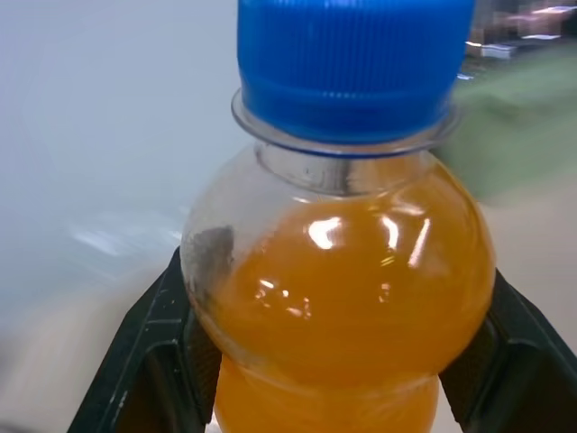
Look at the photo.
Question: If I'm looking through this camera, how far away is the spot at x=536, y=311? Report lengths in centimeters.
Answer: 6.7 cm.

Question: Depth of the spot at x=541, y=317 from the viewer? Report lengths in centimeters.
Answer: 6.5 cm.

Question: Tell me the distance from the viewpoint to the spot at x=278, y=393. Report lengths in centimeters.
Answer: 6.6 cm.

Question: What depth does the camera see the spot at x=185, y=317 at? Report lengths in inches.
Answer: 2.5 in.

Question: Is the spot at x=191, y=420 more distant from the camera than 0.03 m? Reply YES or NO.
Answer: YES.

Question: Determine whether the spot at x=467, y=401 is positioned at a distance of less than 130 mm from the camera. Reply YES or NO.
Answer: YES.

